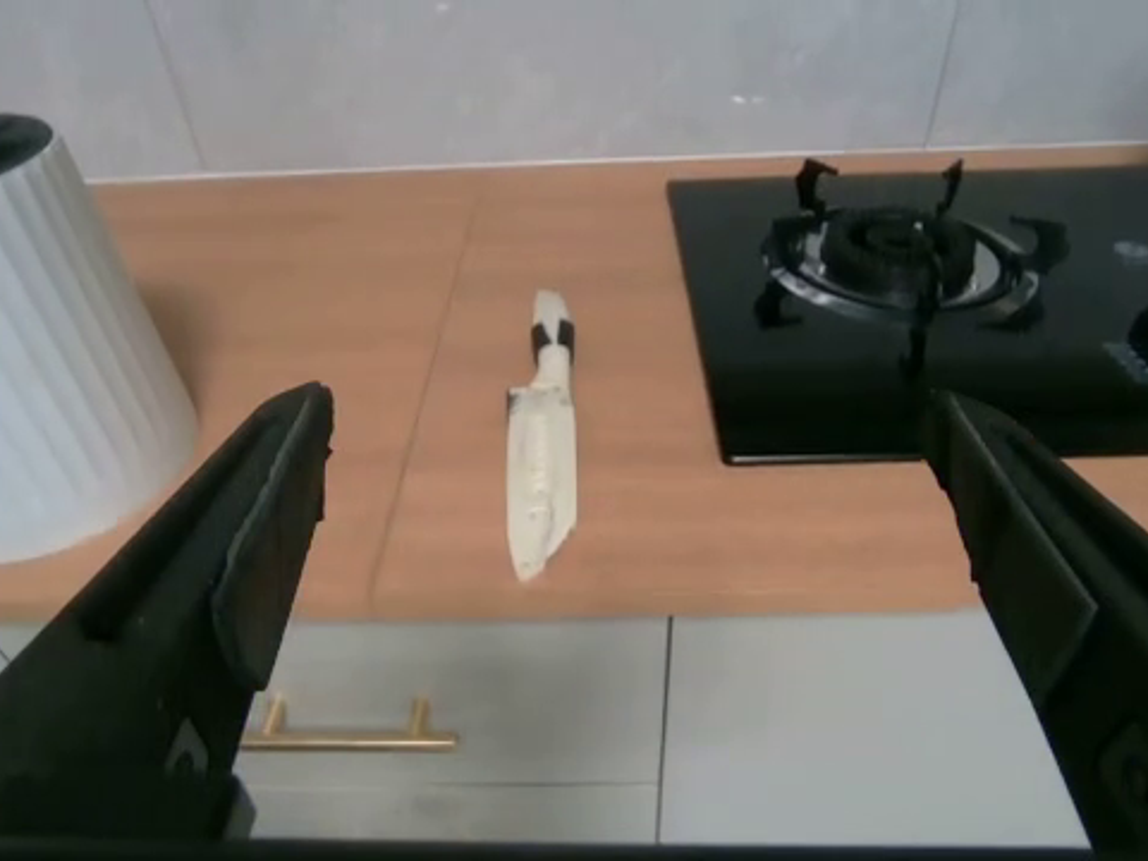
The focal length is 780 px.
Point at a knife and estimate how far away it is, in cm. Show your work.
Position in the image: (541, 417)
Edges: (508, 435), (575, 435)
Size in the image = 575 - 508 = 67 px
Real size ≈ 3.8 cm
Depth = focal length * real size / size in the image = 780 * 3.8 / 67 = 44.2 cm
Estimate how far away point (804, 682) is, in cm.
49.0
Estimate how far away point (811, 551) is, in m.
0.391
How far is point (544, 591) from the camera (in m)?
0.383
